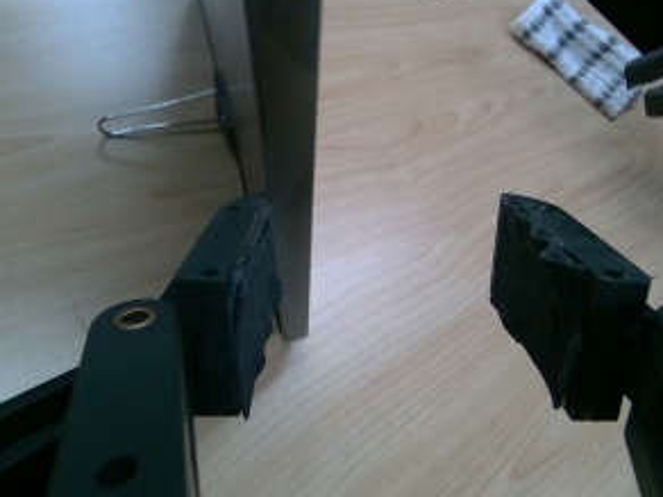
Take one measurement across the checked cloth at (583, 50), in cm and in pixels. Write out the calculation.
True size ≈ 6.6 cm
Edge pixels: (560, 78), (602, 30)
Size in the image = √((602 − 560)² + (78 − 30)²) = 64 px
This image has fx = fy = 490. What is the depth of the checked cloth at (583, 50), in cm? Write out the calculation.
Depth = focal length × true size / size in the image = 490 × 6.6 / 64 = 50.5 cm
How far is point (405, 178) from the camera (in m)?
0.350
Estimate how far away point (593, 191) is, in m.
0.423
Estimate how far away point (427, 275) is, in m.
0.311
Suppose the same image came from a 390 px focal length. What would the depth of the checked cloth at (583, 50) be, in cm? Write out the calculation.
Depth = focal length × true size / size in the image = 390 × 6.6 / 64 = 40.2 cm
